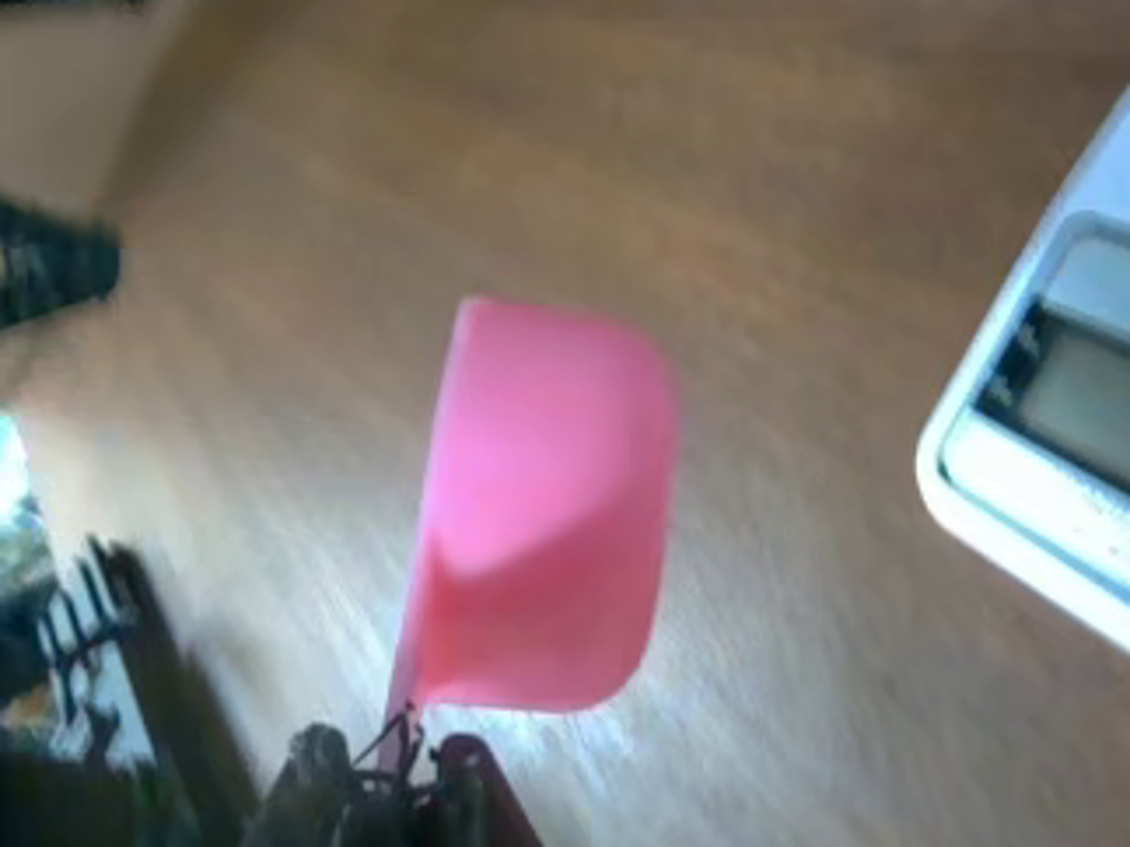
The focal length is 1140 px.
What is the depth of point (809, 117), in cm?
30.6
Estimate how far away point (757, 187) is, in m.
0.313
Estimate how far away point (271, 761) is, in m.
0.413
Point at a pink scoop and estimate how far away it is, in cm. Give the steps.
Position in the image: (544, 533)
Edge pixels: (514, 707), (577, 316)
Apparent size = √((577 - 514)² + (707 - 316)²) = 396 px
Physical size ≈ 3.9 cm
Distance = focal length × physical size / apparent size = 1140 × 3.9 / 396 = 11.2 cm
